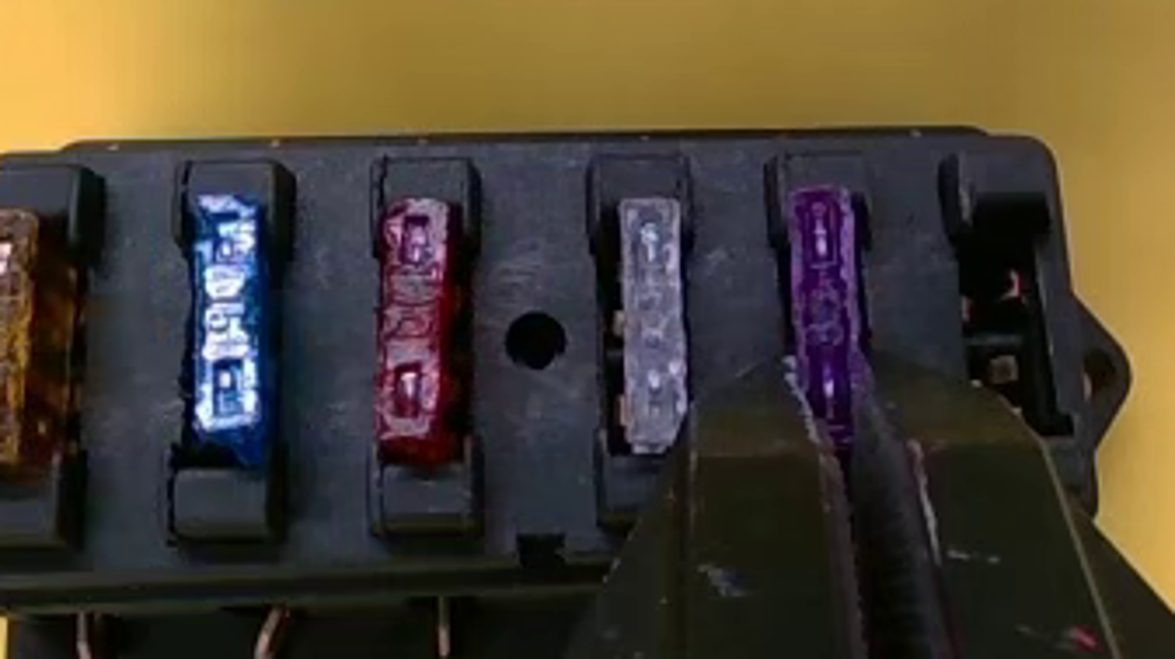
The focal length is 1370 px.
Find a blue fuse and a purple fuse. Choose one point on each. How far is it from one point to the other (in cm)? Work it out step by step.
Blue fuse: at (231, 322), depth ≈ 10.2 cm
Purple fuse: at (821, 217), depth ≈ 11.0 cm
Gap across the image ≈ 4.6 cm
Depth gap = 11.0 - 10.2 = 0.8 cm
Distance = sqrt(gap across the image^2 + depth gap^2) = sqrt(4.6^2 + 0.8^2) = 4.7 cm
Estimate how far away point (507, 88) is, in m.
0.143
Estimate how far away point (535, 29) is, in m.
0.145
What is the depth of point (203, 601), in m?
0.106
